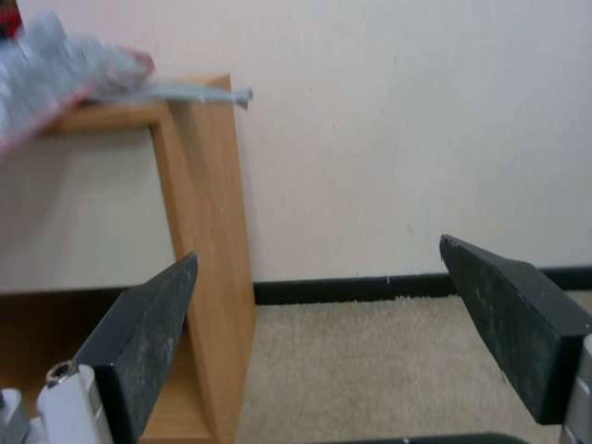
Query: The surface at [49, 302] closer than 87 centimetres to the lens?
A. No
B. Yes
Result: B.
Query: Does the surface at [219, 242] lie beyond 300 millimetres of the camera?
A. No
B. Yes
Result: B.
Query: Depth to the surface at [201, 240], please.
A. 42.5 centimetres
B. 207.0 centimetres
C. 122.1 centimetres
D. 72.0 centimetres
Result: A.
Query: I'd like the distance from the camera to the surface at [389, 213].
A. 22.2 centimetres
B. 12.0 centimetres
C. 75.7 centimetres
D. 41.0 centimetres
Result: C.
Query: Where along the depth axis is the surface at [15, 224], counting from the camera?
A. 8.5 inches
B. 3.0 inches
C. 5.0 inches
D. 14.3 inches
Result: D.
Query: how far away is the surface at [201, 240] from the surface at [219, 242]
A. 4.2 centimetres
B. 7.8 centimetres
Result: B.
